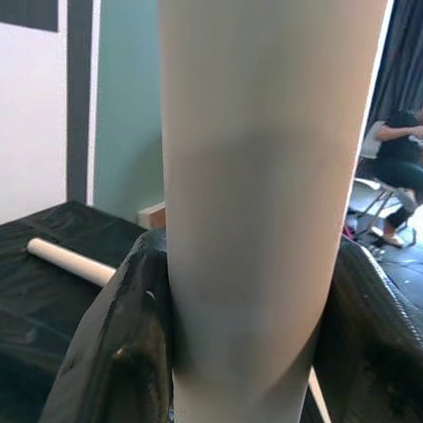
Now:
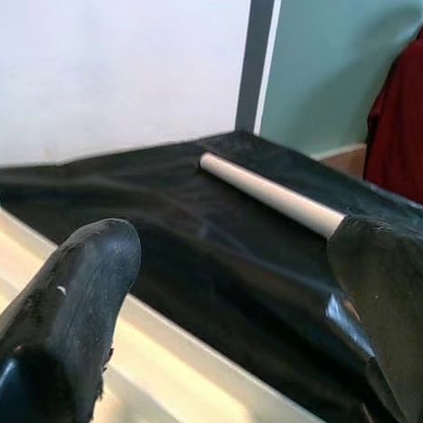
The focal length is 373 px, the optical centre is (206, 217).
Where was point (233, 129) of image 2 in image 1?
[64, 200]
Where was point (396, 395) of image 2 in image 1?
on the gripper
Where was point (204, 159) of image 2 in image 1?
[32, 244]
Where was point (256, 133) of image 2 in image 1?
[90, 201]
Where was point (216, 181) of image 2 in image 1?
[46, 268]
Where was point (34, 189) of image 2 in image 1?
out of view
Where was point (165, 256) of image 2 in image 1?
out of view
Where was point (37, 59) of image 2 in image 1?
out of view
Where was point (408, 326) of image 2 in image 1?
on the gripper
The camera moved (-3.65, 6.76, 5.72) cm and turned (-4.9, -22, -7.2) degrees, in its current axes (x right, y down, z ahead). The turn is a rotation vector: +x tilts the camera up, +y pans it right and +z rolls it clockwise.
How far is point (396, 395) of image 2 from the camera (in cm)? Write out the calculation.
Same point in image 1: it moves with the camera, so can't triangulate
Depth by eye: about 7.4 cm
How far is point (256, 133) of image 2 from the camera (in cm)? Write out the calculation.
Same point in image 1: (90, 201)
Lens distortion: small
Corrected for the turn = (90, 201) rotated by (4.9, 22, 7.2) degrees = (241, 165)
Parallax in y = 165 - 133 = 32 px
Pixels from centre = 165 - 217 = -52 px
Depth = (focal length * move down - pixels from centre * move ahead) / parallax = (373 * 6.76 - (-52) * 5.72) / 32 = (2521.48 - (-297.44)) / 32 = 2818.92 / 32 = 88.1 cm
